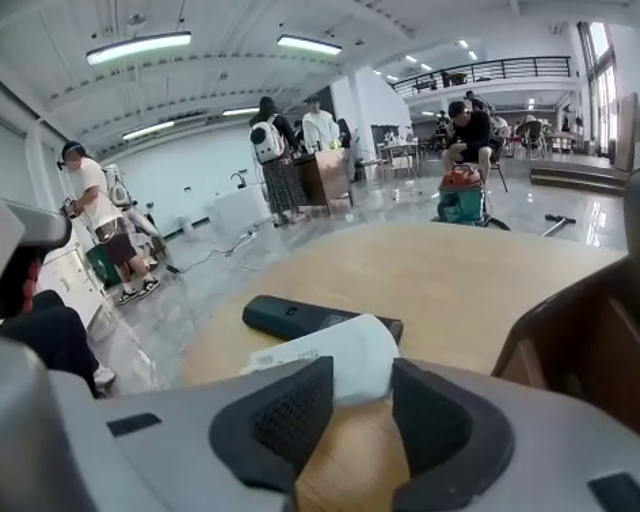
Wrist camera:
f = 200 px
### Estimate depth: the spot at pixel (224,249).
2412 mm

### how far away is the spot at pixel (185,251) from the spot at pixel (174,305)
1949 mm

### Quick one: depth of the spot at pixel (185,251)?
3091 mm

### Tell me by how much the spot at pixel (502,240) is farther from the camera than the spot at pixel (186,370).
44 mm

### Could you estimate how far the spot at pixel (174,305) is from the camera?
1479 mm

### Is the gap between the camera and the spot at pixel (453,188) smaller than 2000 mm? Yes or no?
yes

